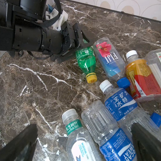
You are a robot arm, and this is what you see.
<question>What offset, measured in the gripper's frame, separates the fingertips from the Pocari Sweat bottle near (115,145)? Measure in mm.</question>
<answer>60 mm right, 108 mm down, 44 mm forward.</answer>
